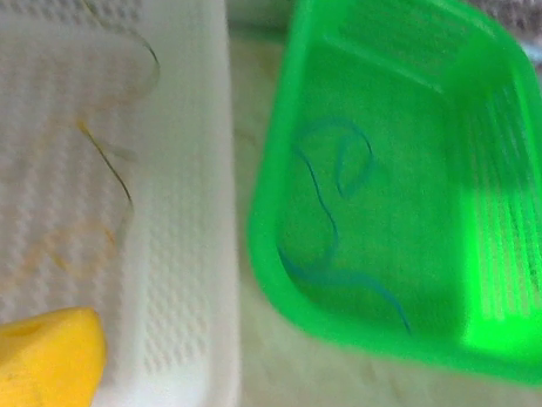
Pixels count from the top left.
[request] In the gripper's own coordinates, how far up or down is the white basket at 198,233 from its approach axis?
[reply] 73 millimeters down
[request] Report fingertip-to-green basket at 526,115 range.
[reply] 418 millimeters
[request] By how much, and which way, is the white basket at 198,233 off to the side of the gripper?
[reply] 74 millimeters to the left
